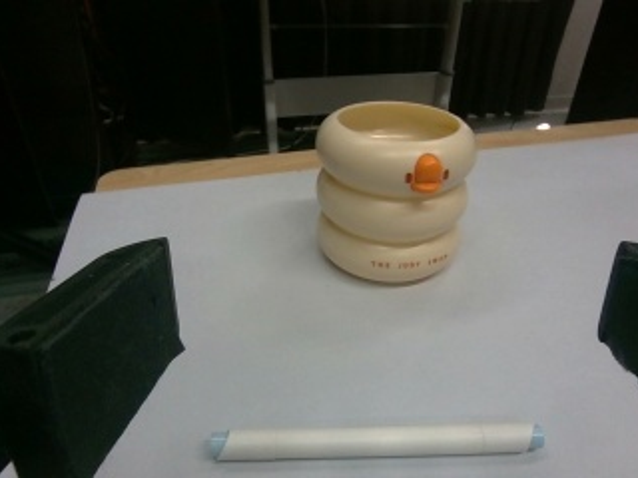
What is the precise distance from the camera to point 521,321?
260mm

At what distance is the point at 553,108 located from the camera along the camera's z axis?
8.539 feet

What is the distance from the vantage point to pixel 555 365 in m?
0.23

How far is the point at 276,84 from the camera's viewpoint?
1690 millimetres

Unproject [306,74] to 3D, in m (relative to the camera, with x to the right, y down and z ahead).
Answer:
(-0.055, -0.732, 1.935)

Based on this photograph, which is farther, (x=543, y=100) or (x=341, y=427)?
(x=543, y=100)

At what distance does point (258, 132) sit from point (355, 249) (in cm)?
195.8

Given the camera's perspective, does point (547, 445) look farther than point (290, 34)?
No

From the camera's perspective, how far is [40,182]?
126.3cm

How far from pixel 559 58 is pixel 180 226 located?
278.6cm

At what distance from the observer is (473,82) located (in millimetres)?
2328

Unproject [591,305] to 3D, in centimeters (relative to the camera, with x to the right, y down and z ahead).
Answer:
(17.8, 4.4, 27.0)

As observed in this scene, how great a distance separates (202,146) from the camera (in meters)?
1.81

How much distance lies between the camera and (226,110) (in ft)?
5.46

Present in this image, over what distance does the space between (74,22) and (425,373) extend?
1.32 m

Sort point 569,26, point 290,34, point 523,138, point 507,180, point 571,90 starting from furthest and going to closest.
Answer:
1. point 571,90
2. point 569,26
3. point 290,34
4. point 523,138
5. point 507,180

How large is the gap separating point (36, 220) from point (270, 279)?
50.41 inches

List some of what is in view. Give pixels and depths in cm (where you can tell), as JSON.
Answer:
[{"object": "cream ring-shaped pen cup", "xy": [393, 188]}, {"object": "white marker", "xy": [375, 441], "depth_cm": 19.4}]
